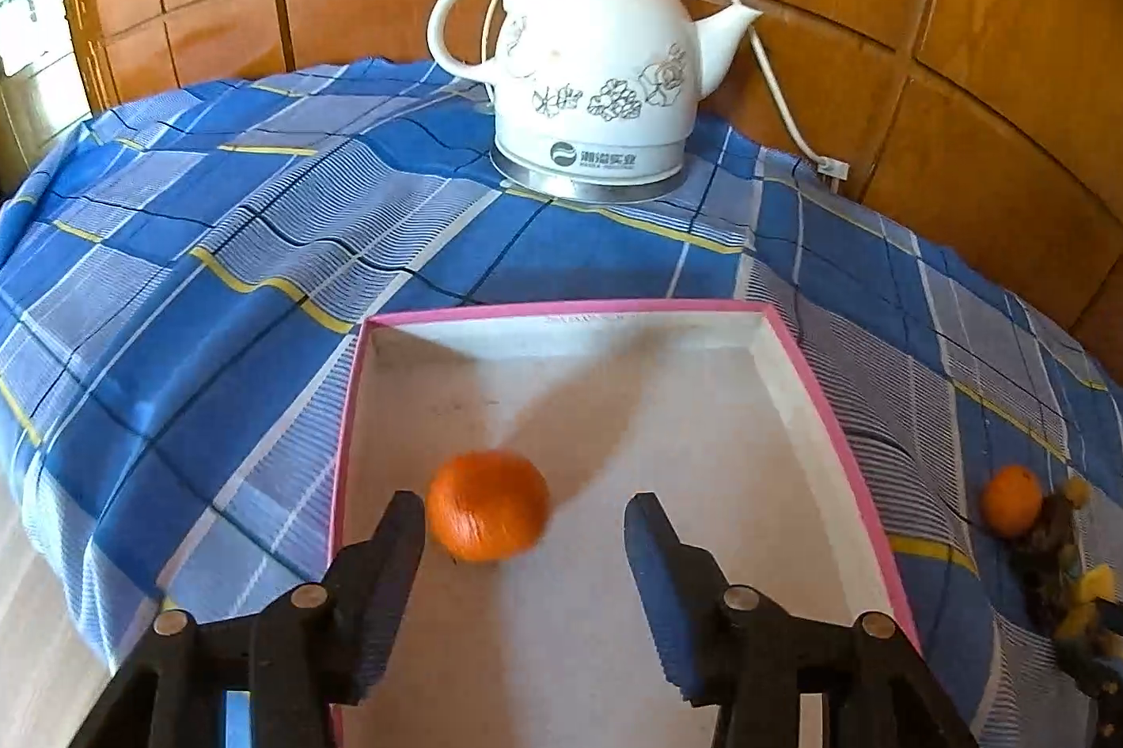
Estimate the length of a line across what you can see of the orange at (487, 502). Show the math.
Physical span ≈ 3.5 cm
Opposite edges: (484, 452), (492, 562)
Span in pixels = √((492 − 484)² + (562 − 452)²) = 110 px
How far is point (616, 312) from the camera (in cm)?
20.6
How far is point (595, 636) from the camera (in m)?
0.14
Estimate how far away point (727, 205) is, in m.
0.33
